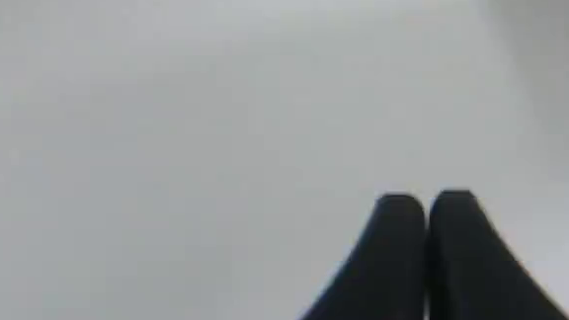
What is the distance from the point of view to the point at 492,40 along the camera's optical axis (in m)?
0.46

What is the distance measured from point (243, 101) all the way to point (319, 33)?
6.9cm

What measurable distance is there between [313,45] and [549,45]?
136 mm

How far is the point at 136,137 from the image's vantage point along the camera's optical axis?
19.03 inches

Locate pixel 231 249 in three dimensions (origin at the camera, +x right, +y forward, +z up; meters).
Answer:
(-0.022, 0.394, -0.037)

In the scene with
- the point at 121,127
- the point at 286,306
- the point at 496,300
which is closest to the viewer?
the point at 496,300

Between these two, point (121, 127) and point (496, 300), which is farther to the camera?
point (121, 127)

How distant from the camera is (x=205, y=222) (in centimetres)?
41.3

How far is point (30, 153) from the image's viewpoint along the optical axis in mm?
500

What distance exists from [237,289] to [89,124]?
0.569 ft

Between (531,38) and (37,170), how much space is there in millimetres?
265

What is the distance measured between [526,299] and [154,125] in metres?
0.41

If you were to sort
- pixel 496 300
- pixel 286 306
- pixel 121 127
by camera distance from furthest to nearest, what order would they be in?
pixel 121 127 → pixel 286 306 → pixel 496 300

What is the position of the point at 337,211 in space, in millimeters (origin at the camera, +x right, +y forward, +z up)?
(23, 392, -22)

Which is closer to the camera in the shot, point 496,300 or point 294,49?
point 496,300

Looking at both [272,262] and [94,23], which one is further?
[94,23]

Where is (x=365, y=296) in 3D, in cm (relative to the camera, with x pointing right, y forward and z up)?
(0.8, 8.9, -1.3)

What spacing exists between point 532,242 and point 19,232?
242mm

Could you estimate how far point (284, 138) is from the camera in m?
0.44

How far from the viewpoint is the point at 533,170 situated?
375mm

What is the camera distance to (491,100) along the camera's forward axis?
41.9 centimetres

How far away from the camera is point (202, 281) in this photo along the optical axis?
38.5 centimetres

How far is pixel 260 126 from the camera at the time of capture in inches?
18.08
